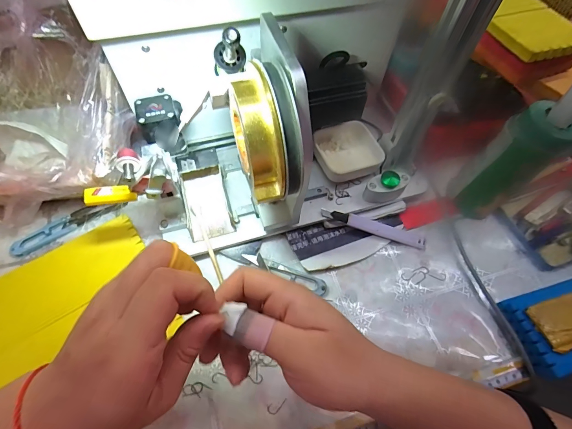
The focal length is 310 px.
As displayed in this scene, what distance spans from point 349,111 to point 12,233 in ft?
1.434

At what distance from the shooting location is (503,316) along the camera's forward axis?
1.120 ft

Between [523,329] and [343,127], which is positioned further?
[343,127]

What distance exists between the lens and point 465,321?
1.137 ft

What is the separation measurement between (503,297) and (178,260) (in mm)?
362

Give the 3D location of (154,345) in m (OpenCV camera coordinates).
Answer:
(-0.063, 0.063, 0.150)

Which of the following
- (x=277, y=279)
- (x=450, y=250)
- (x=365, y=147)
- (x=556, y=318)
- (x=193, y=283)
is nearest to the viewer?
(x=193, y=283)

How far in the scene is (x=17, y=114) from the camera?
1.272 feet

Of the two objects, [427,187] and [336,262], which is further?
[427,187]

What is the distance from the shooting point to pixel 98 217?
389 mm

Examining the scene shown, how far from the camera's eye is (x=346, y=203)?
1.302 ft

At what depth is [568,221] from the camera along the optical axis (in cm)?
40.1

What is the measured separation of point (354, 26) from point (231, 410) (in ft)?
1.441

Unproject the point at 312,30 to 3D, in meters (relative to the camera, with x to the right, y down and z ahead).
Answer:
(0.031, -0.211, 0.356)

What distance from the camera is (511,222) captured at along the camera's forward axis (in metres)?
0.412

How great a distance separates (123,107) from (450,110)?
0.402 m

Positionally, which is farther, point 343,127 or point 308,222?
point 343,127

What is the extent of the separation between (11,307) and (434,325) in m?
0.457

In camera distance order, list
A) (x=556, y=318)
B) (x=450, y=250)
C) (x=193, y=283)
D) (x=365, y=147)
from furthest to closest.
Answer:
(x=365, y=147), (x=450, y=250), (x=556, y=318), (x=193, y=283)

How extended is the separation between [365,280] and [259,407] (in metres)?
0.176

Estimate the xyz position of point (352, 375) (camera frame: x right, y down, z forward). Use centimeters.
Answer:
(3.8, 9.4, 18.1)

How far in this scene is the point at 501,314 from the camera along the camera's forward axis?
0.343 meters

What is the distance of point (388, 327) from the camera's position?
0.341 metres
